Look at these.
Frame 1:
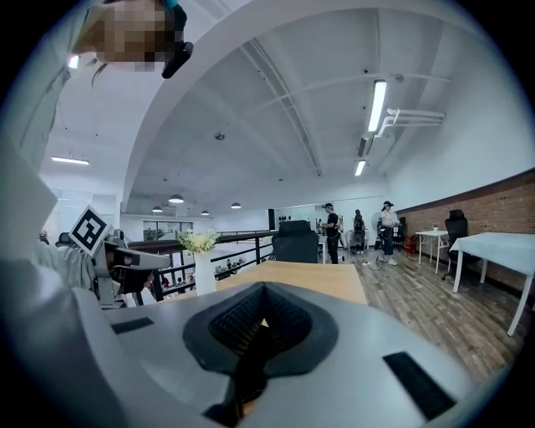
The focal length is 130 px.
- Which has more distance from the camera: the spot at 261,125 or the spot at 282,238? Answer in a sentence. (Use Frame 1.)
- Between the spot at 282,238 and the spot at 261,125, the greater distance from the camera belongs to the spot at 261,125.
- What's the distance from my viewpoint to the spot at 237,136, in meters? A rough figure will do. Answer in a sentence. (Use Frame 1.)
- The picture puts the spot at 237,136 at a depth of 2.9 m.
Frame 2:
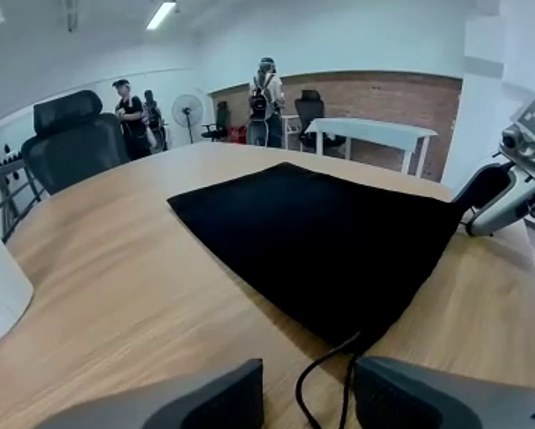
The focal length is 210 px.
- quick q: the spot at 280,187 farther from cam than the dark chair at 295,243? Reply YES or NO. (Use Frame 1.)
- YES
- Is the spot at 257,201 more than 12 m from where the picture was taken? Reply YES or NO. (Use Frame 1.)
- NO
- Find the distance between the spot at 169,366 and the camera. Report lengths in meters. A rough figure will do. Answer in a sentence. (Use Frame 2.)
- The spot at 169,366 has a depth from the camera of 0.1 m.
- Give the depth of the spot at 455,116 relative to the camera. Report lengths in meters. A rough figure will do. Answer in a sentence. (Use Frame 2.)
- Measured from the camera, the spot at 455,116 is 1.8 m away.
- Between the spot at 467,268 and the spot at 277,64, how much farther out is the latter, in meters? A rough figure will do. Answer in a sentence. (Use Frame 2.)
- The extra depth of the spot at 277,64 over the spot at 467,268 is 3.2 m.
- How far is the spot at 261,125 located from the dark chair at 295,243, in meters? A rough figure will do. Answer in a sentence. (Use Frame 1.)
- Going straight from the spot at 261,125 to the dark chair at 295,243 covers 2.8 m.
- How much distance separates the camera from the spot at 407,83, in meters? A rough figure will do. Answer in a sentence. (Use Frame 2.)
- From where the picture was taken, the spot at 407,83 is about 2.1 m away.
